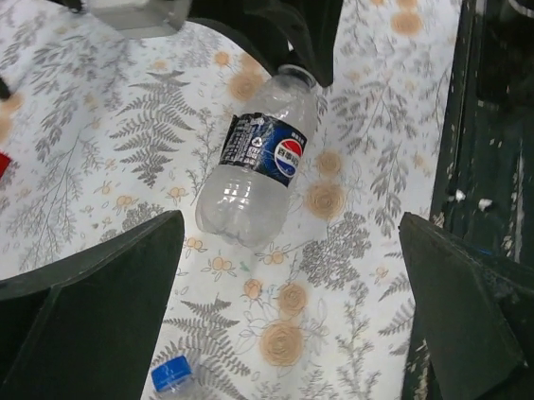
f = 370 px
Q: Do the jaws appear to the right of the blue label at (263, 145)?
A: yes
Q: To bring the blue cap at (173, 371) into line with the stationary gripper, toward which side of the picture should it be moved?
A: right
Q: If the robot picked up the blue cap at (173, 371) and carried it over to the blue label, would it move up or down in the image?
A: up
